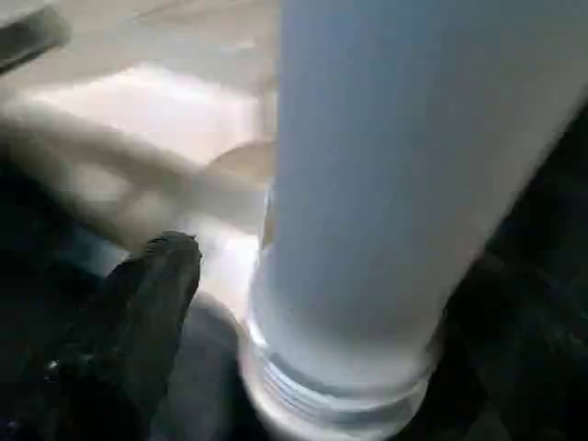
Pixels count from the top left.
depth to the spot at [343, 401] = 8 cm
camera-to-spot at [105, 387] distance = 5 cm
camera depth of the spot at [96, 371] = 5 cm
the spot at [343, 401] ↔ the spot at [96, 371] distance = 5 cm
